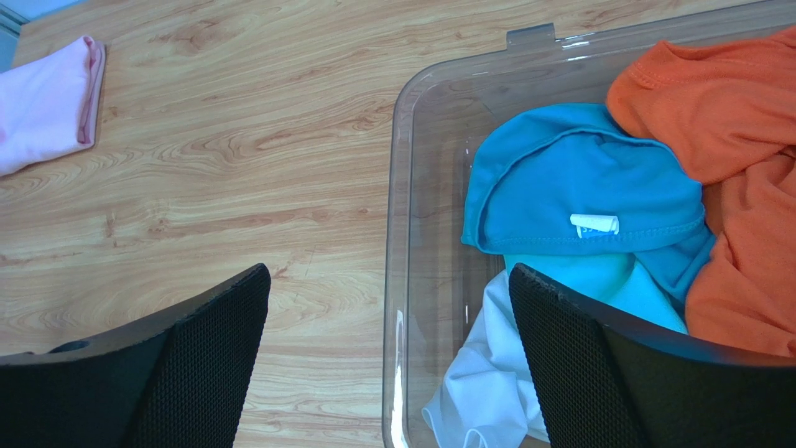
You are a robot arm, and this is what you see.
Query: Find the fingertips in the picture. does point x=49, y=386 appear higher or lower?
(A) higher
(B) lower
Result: B
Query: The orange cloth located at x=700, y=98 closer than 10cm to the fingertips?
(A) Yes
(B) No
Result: B
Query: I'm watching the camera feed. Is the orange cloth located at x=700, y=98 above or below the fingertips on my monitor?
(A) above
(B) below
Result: A
